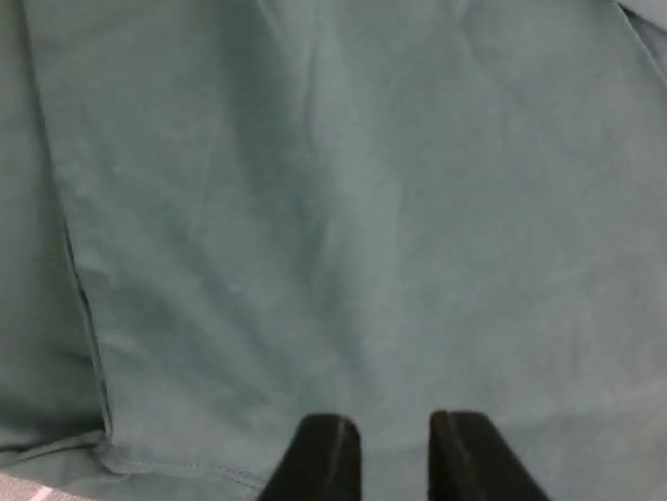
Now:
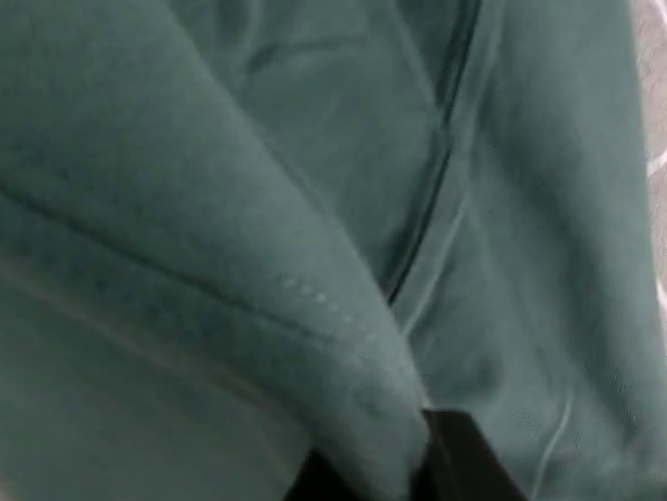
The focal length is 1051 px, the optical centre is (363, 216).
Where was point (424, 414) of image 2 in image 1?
on the gripper
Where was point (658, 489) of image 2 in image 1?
out of view
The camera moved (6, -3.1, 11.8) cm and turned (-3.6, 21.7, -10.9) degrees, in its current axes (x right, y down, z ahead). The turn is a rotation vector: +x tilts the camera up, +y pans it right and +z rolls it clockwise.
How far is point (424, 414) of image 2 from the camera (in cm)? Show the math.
In image 1: it moves with the camera, so can't triangulate
Estimated depth ~ 11.3 cm
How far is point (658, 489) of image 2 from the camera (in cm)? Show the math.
In image 1: out of view, so can't triangulate
Estimated depth ~ 28.9 cm
